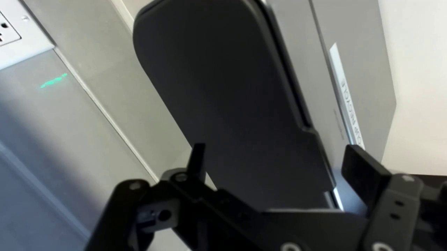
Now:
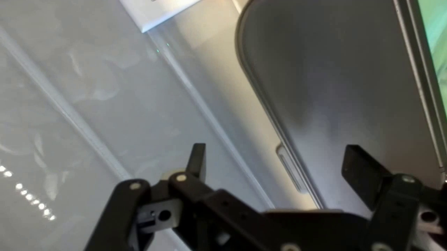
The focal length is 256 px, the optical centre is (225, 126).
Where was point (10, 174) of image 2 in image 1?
out of view
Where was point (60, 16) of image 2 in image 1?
out of view
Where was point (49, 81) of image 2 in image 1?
out of view
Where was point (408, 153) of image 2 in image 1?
hidden
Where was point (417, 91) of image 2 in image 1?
hidden
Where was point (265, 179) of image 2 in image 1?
hidden
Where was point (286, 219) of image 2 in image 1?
on the gripper
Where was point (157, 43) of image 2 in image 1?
out of view
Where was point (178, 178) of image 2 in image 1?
on the gripper
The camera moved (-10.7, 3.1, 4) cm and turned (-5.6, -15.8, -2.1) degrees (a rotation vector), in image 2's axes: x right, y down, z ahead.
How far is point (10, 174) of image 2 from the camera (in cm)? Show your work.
Match in image 1: out of view, so can't triangulate
Estimated depth ≈ 21.1 cm
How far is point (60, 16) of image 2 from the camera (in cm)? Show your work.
Match in image 1: out of view, so can't triangulate
Estimated depth ≈ 21.6 cm
